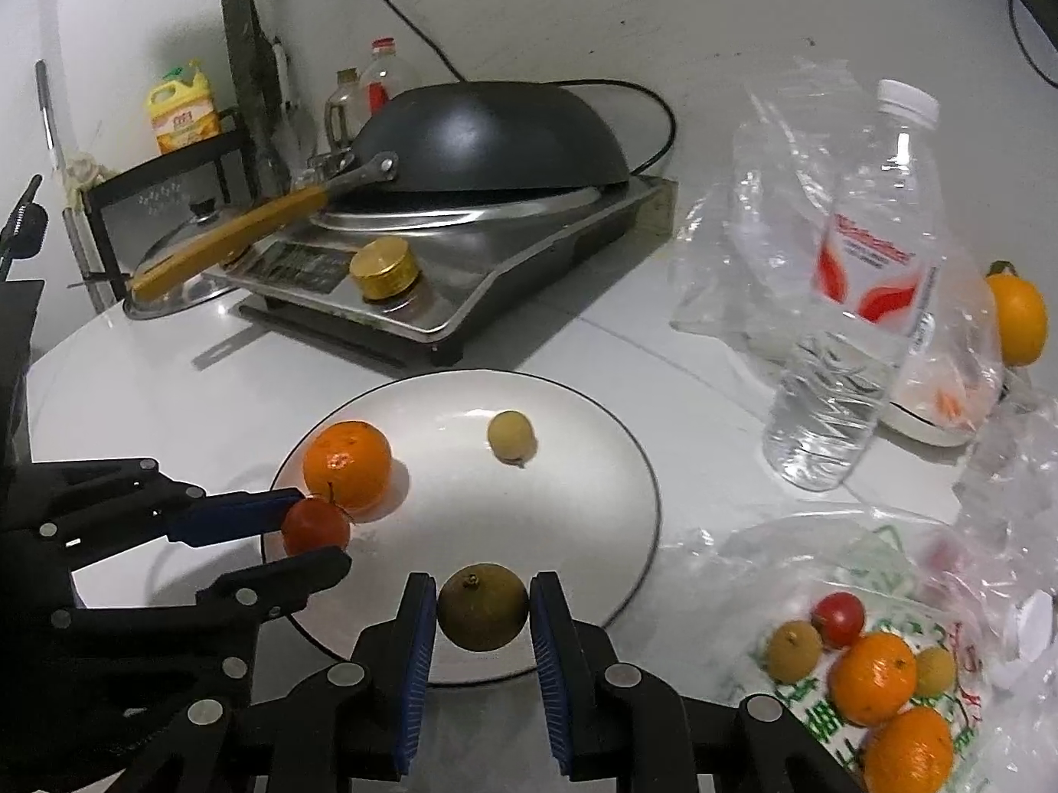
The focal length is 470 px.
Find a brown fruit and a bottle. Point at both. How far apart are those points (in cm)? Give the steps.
Brown fruit: pixel (482, 606), depth: about 11.7 cm
Bottle: pixel (863, 298), depth: about 14.9 cm
Difference in the image plane: about 20.2 cm
Depth difference = 14.9 - 11.7 = 3.2 cm
Total distance = sqrt(difference in the image plane^2 + depth difference^2) = sqrt(20.2^2 + 3.2^2) = 20.5 cm
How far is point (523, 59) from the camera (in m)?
0.466
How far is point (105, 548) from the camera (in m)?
0.127
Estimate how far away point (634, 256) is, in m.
0.464
